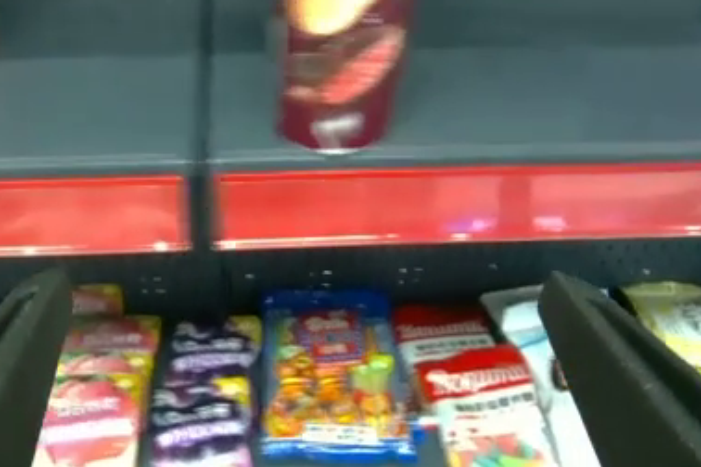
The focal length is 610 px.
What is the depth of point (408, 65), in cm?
40.3
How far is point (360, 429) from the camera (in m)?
0.655
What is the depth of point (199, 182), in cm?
32.8
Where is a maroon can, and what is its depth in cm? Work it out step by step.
Location: (344, 58)
Edge pixels: (282, 60), (401, 63)
Apparent size = √((401 - 282)² + (63 - 60)²) = 119 px
Actual size ≈ 5.8 cm
Distance = focal length · actual size / apparent size = 610 · 5.8 / 119 = 29.7 cm
